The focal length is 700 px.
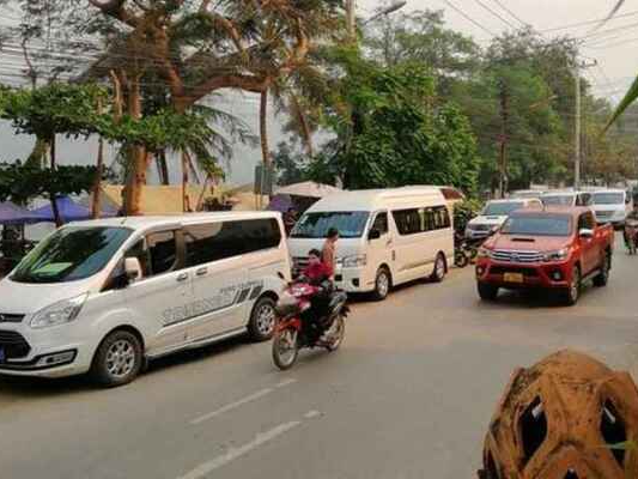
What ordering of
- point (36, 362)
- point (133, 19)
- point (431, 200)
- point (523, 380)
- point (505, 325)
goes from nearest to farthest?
point (523, 380)
point (36, 362)
point (505, 325)
point (431, 200)
point (133, 19)

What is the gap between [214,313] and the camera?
348 inches

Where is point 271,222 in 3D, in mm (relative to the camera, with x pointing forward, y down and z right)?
(10343, -258, -710)

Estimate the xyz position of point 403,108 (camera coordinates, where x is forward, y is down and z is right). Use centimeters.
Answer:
(2306, -434, 281)

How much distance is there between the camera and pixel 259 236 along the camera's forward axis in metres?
10.0

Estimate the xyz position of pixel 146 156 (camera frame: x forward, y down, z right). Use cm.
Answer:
(1982, -237, -490)

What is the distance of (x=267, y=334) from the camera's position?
9.82m

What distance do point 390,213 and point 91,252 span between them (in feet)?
23.8

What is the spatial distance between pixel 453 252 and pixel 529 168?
35551mm

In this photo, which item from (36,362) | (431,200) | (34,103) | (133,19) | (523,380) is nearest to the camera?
(523,380)

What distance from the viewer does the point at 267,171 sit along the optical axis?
1676 centimetres

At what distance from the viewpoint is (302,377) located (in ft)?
25.3

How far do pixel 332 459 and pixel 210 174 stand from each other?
14994 mm

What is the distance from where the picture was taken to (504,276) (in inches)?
475

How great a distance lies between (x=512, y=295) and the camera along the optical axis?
1349 cm

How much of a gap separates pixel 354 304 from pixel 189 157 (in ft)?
43.3

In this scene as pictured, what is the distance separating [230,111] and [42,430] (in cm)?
2334

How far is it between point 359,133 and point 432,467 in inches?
744

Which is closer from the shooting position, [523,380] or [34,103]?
[523,380]

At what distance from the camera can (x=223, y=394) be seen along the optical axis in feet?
23.2

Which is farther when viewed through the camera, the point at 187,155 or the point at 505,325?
the point at 187,155

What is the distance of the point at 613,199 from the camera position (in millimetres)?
30089

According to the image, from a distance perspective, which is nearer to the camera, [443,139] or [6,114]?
[6,114]
